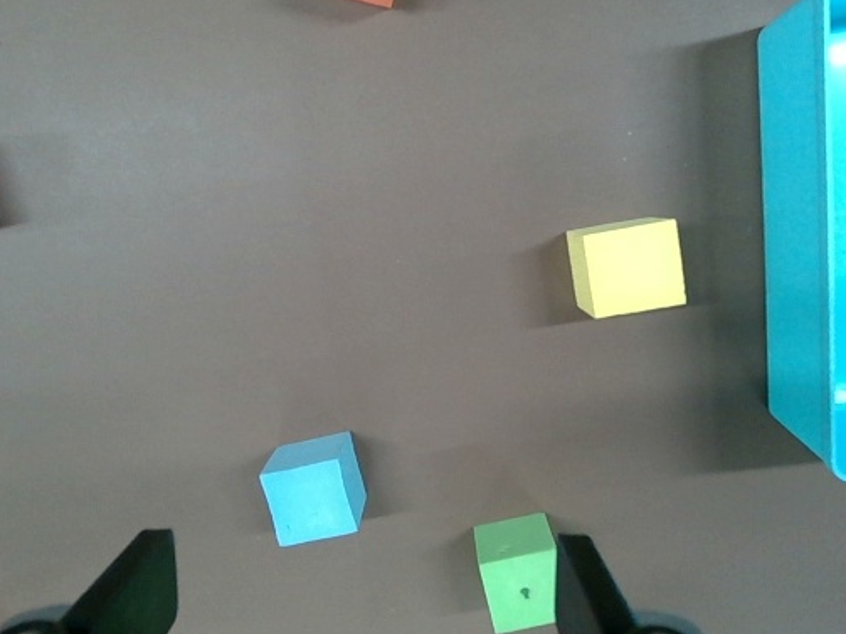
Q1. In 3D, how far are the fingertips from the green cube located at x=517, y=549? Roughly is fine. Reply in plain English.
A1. That's about 37 cm.

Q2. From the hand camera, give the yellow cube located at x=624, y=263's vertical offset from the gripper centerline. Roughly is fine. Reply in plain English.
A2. 6 cm up in the tool frame.

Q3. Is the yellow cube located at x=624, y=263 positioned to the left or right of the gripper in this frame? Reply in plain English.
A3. Pretty sure it's right.

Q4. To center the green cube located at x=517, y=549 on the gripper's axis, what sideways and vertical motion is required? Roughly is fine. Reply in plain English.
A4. You'd move 9 cm to the right and 16 cm down.

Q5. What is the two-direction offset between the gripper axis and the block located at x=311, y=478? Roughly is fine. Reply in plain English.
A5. In gripper coordinates, pointing the fingers straight at the block located at x=311, y=478 calls for a shift of 6 cm to the left and 10 cm down.

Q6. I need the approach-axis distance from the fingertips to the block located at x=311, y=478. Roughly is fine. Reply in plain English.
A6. Close to 30 cm.

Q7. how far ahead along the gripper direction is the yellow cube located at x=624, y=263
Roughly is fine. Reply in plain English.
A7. 29 cm forward.

